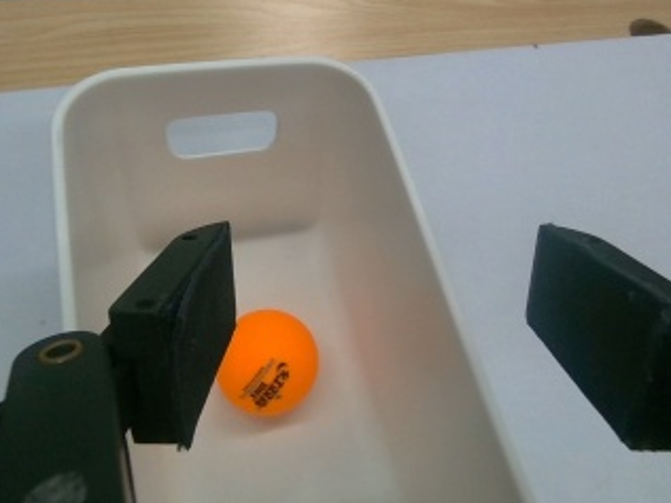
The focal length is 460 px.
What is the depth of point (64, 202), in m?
0.12
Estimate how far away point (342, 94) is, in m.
0.16
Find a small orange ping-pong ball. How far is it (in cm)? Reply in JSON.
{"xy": [268, 368], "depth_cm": 16.3}
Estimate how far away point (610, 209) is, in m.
0.28
